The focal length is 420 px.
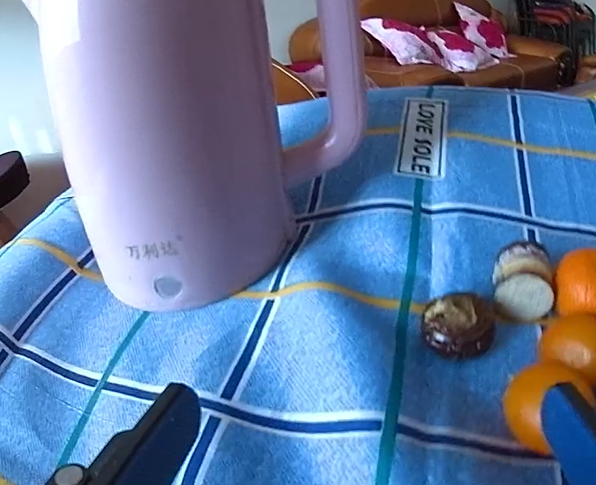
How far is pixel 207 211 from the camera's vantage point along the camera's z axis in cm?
21.9

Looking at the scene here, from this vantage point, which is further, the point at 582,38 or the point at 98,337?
the point at 582,38

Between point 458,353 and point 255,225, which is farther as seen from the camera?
point 255,225

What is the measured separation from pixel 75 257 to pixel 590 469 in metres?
0.320

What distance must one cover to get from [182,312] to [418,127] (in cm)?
22.4

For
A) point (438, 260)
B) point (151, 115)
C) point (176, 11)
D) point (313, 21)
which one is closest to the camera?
point (176, 11)

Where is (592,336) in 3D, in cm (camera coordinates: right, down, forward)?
(12.3, 3.9, 13.9)

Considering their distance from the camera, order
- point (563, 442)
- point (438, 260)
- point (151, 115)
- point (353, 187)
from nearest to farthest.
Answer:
point (563, 442), point (151, 115), point (438, 260), point (353, 187)

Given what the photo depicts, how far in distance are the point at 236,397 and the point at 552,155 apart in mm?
284

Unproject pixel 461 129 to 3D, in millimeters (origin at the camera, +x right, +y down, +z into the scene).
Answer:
(127, -92, 304)

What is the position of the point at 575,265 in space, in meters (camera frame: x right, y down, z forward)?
(0.138, 0.010, 0.174)

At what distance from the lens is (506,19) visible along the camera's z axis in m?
3.256

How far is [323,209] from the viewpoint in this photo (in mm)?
299

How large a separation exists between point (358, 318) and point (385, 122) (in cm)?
18.9

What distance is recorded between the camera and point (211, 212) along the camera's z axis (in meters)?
0.221

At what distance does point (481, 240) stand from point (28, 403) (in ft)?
0.942

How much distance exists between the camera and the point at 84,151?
193 mm

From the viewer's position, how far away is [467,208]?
25.5 cm

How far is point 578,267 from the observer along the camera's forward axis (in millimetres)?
173

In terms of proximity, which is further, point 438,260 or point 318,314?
point 438,260

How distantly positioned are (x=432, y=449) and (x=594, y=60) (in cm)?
354.8

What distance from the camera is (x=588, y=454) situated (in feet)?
0.213

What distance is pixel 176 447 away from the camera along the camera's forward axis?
3.62 inches
